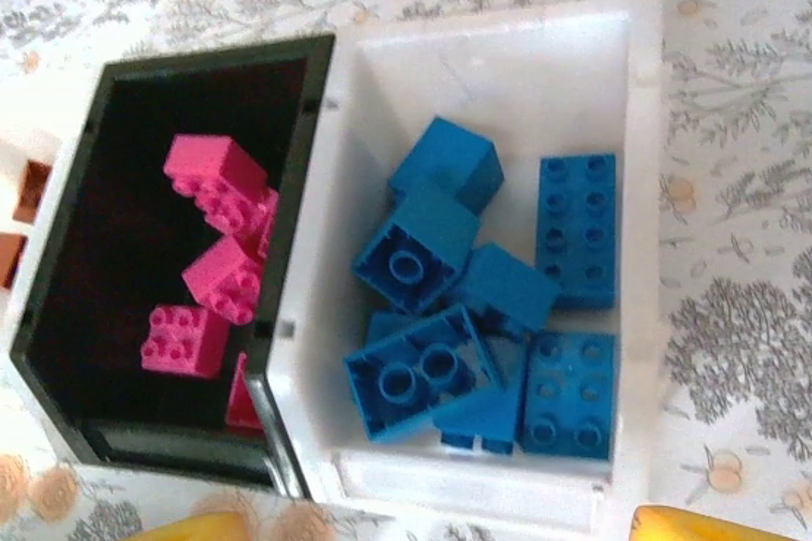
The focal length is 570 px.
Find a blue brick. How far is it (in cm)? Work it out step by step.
Location: (416, 255)
Opposite edges: (386, 295), (457, 204)
Span in pixels = sqrt((457 - 386)^2 + (295 - 204)^2) = 115 px
Real span: about 4.5 cm
Depth = focal length * real span / span in pixels = 570 * 4.5 / 115 = 22.3 cm
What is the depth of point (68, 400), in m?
0.243
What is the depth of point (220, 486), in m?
0.272
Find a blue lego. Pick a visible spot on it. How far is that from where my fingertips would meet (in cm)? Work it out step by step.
Where the fingertips would meet: at (439, 538), depth: about 9.3 cm
Blue lego: at (576, 232), depth: about 23.1 cm
Forward = object depth - fingertip depth = 23.1 - 9.3 = 13.8 cm
Right of the fingertips: about 5.7 cm
Down from the fingertips: about -7.1 cm
Total distance = sqrt(forward^2 + right^2 + down^2) = sqrt(13.8^2 + 5.7^2 + (-7.1)^2) = 16.5 cm
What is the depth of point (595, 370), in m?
0.215
